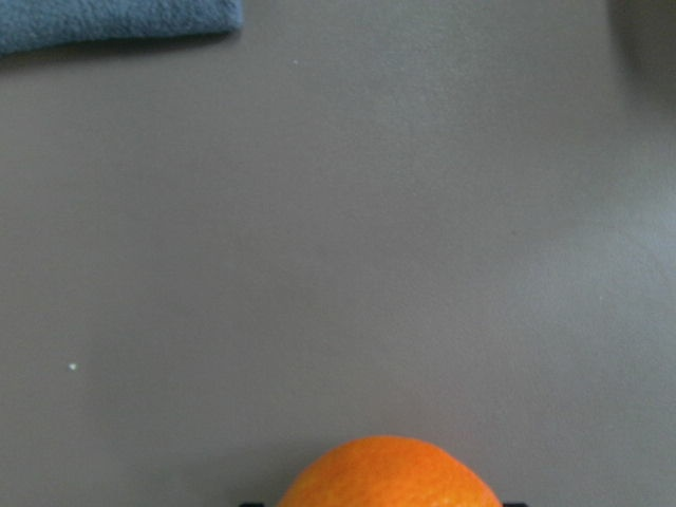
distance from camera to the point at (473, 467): 161 mm.
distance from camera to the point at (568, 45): 176 mm.
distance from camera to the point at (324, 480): 132 mm.
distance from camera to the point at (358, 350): 166 mm.
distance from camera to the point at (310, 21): 179 mm.
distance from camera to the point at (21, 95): 177 mm.
